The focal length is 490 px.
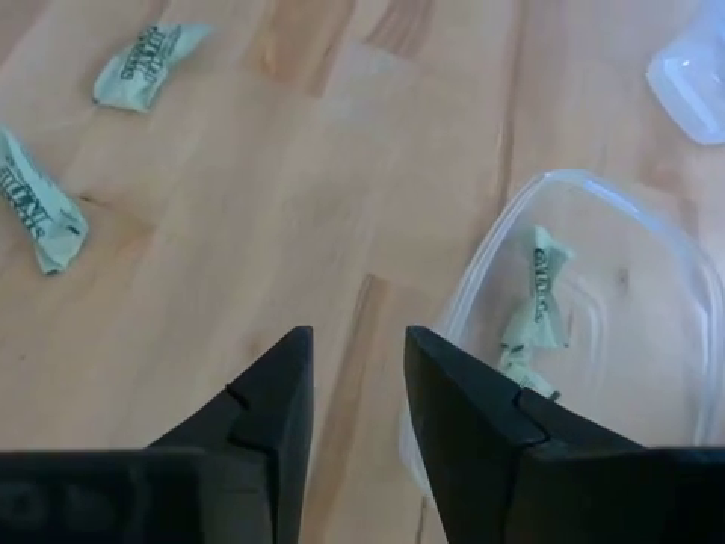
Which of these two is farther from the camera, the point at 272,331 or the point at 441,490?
the point at 272,331

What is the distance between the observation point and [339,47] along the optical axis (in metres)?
0.26

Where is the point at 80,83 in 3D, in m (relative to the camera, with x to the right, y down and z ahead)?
(-0.123, -0.082, 0.204)

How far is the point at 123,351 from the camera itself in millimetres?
172

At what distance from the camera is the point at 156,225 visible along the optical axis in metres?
0.19

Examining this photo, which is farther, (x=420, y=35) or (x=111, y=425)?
(x=420, y=35)

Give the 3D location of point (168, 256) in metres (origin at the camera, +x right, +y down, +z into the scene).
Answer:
(-0.077, -0.006, 0.189)

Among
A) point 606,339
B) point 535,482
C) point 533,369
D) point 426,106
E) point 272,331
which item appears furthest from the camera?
point 426,106

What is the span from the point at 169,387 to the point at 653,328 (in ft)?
0.74

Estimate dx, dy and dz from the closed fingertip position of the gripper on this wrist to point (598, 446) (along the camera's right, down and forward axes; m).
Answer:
(0.026, 0.003, -0.048)

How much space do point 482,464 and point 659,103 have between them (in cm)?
32.6

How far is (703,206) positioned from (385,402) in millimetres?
227

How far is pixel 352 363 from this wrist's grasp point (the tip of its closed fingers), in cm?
8.9

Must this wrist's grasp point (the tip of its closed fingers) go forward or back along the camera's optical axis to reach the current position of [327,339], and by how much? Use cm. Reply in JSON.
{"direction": "forward", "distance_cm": 8.8}

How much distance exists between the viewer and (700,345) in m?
0.26

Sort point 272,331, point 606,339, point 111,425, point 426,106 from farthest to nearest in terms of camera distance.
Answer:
1. point 426,106
2. point 606,339
3. point 272,331
4. point 111,425

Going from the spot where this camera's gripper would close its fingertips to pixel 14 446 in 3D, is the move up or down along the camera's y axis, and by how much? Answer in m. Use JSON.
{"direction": "down", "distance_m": 0.039}

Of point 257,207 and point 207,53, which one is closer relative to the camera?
point 257,207

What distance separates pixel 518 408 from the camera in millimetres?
71

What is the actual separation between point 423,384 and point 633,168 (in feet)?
0.83

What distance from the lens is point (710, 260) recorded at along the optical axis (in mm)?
279

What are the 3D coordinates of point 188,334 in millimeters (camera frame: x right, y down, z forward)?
(-66, 24, 181)

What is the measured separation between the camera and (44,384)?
0.524 ft

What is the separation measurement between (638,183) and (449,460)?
0.26 meters

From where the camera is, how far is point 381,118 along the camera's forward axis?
0.25 meters

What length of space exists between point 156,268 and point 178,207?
28mm

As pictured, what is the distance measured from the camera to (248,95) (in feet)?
0.75
